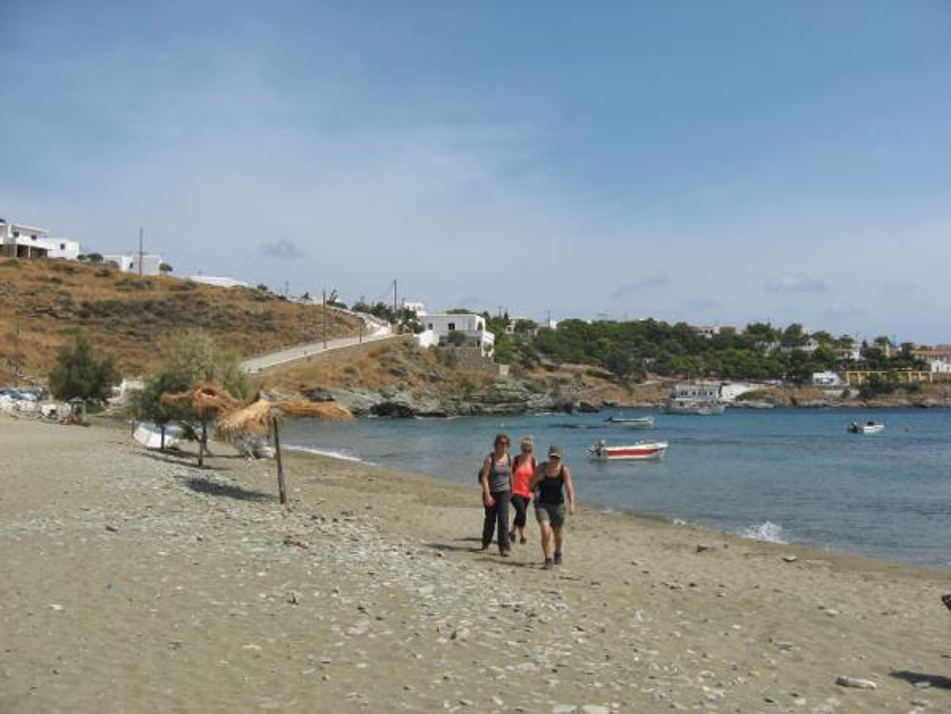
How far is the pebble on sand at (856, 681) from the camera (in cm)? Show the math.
Edges: (835, 680), (877, 686)
Actual size ≈ 37.7 cm
Apparent size = √((877 - 835)² + (686 - 680)²) = 42 px
Focal length ≈ 860 px
Depth = focal length · actual size / apparent size = 860 · 37.7 / 42 = 772.0 cm
